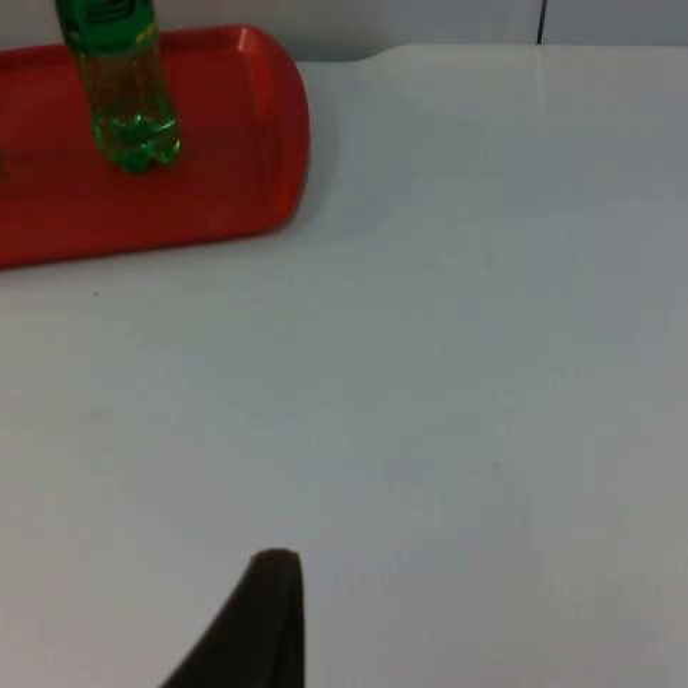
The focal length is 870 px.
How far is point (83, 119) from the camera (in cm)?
67.9
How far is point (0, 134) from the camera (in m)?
0.671
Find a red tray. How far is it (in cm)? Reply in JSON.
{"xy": [60, 204], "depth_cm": 61.3}
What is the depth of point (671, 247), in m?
0.566
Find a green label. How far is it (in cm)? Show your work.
Pixel: (95, 25)
Endpoints: (62, 26), (155, 26)
Size in the image = 155 − 62 = 93 px
Physical size ≈ 5.7 cm
Distance from the camera = focal length × physical size ÷ size in the image = 870 × 5.7 ÷ 93 = 53.3 cm
